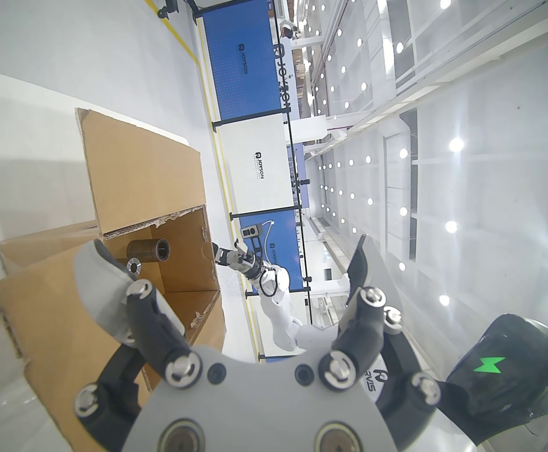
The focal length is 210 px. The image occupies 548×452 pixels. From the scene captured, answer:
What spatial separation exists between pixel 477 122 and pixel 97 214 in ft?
16.45

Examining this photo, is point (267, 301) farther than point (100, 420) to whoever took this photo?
Yes

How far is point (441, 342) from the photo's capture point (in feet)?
13.34

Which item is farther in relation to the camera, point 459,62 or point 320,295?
point 320,295

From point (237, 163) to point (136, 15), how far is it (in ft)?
6.22

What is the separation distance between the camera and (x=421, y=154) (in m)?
4.20

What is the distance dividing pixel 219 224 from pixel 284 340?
2338mm

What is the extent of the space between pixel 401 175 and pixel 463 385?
550.6cm

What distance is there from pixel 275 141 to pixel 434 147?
134.13 inches

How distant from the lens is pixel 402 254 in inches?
199.06

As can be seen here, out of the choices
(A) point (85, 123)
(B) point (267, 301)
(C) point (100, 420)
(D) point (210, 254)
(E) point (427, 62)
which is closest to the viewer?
(C) point (100, 420)

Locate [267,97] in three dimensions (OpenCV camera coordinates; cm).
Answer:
(7.6, -183.8, 281.1)

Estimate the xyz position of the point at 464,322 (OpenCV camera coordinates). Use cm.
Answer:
(390.3, 178.8, 366.7)

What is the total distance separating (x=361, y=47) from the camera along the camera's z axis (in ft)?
16.08

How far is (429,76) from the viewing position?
3.24 meters

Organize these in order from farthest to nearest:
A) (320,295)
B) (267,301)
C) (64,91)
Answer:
(320,295) → (64,91) → (267,301)

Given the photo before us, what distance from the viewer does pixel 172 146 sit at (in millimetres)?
325

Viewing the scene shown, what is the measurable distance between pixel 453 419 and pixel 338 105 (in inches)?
299.26

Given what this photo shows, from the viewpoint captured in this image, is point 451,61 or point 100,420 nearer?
point 100,420

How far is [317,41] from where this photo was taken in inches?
230.88

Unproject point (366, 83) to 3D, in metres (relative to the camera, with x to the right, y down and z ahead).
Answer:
(2.646, -3.697, 4.977)

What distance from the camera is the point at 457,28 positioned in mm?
2708

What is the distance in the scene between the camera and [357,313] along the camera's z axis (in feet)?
0.25
